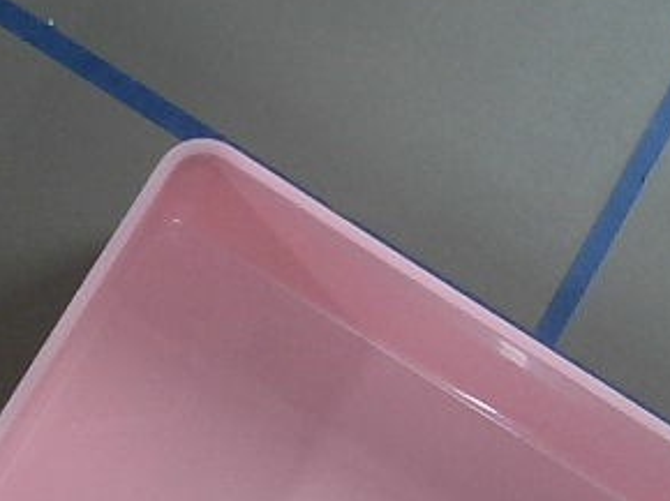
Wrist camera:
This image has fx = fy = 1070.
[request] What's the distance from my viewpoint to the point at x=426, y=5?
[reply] 39.3 cm
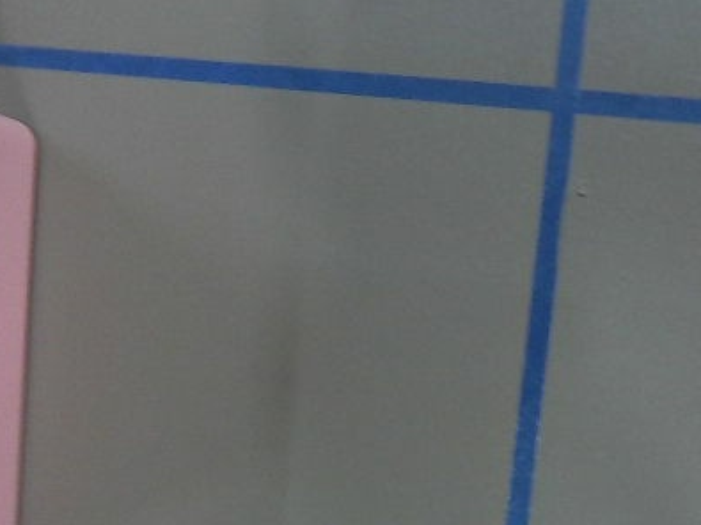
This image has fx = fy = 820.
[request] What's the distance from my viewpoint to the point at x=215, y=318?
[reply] 35.7 cm
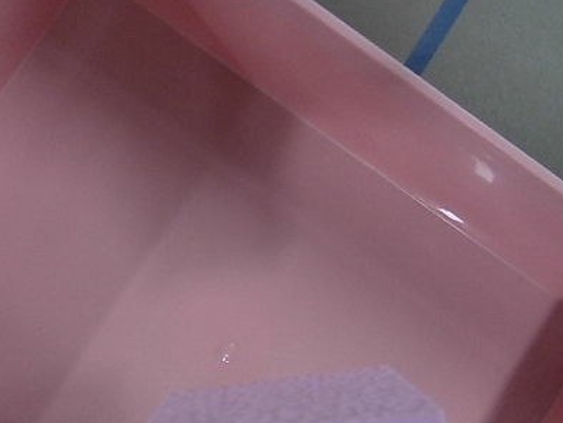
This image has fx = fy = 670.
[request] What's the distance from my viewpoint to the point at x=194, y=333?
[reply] 30.9 cm
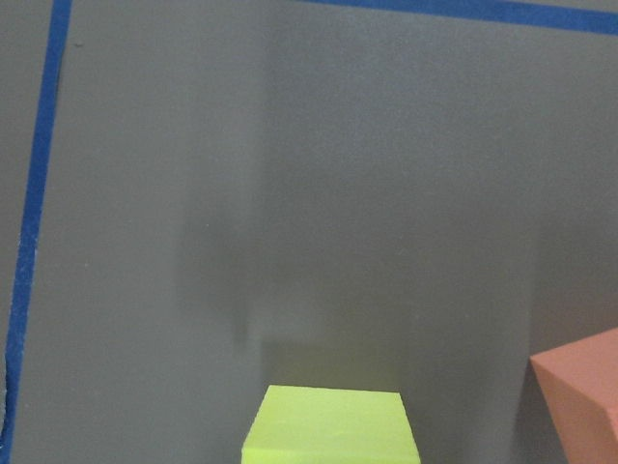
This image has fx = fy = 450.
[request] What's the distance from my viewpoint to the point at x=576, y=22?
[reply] 20.1 cm
